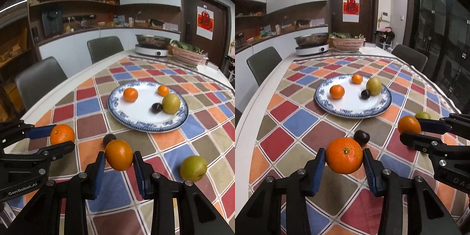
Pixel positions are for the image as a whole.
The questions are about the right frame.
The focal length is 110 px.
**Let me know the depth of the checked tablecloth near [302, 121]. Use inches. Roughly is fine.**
9

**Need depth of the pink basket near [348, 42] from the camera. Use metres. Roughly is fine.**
0.60

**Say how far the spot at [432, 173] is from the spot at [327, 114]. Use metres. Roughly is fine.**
0.27

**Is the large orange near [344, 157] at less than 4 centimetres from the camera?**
No

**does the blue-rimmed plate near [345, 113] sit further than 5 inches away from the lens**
Yes

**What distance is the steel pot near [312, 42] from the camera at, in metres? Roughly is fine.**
0.57

